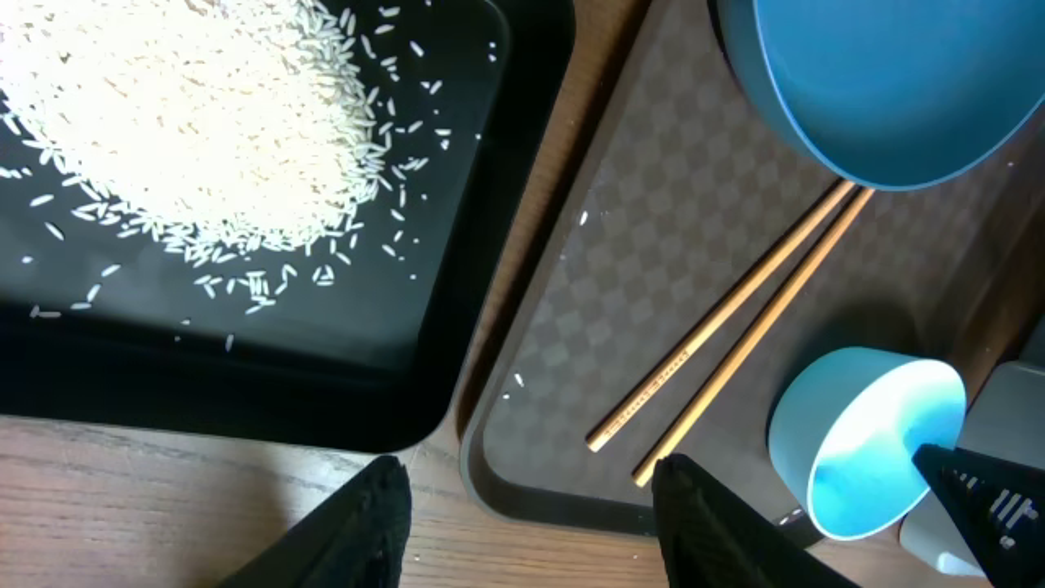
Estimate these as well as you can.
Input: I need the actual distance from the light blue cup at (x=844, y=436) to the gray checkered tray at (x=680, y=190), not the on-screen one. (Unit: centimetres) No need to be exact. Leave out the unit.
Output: 22
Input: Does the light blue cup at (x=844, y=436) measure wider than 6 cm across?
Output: Yes
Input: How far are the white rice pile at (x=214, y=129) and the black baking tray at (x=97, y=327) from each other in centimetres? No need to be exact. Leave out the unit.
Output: 9
